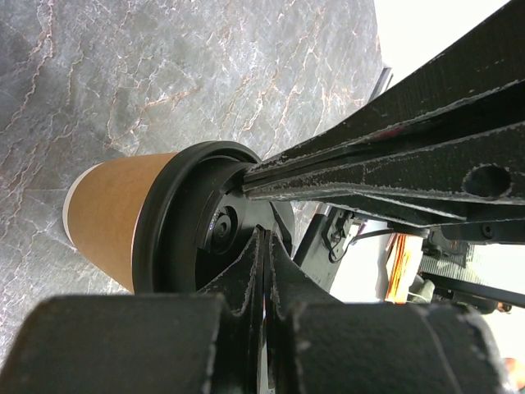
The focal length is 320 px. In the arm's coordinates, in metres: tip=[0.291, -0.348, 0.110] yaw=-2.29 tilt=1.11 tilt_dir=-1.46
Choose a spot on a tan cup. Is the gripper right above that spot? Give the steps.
Tan cup: pixel (104, 200)
Where the gripper would land: (136, 212)
Error right in the image ≈ -0.048 m
Error up in the image ≈ 0.019 m
Image right, in the arm's axes = (cos(yaw), sin(yaw)) = (cos(-2.29), sin(-2.29)) = (-0.659, -0.752)
Image up, in the arm's axes = (-sin(yaw), cos(yaw)) = (0.752, -0.659)
Move = error right * image right + error up * image up = -0.048 * (-0.659, -0.752) + 0.019 * (0.752, -0.659) = (0.046, 0.024) m
Goal = tip + move = (0.291, -0.348) + (0.046, 0.024) = (0.337, -0.324) m
Length of the move = sqrt(0.046^2 + 0.024^2) = 0.052 m
Lined up (within 0.02 m)? 0.052 >= 0.02, so no
